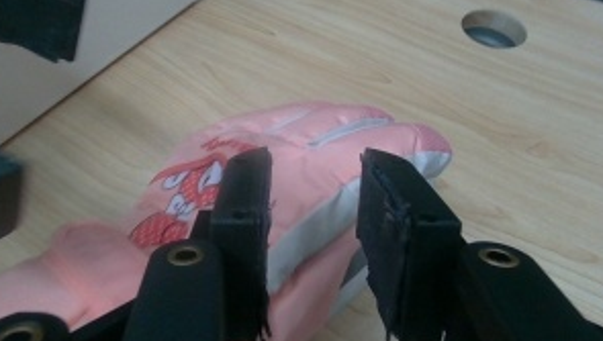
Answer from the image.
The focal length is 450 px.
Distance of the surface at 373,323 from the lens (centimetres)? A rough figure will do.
22
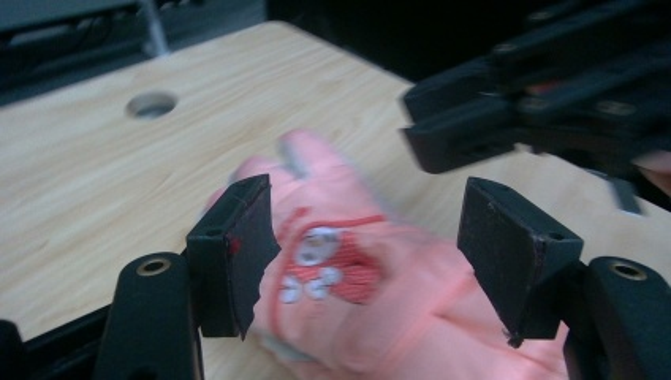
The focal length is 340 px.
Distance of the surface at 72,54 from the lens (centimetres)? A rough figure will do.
151
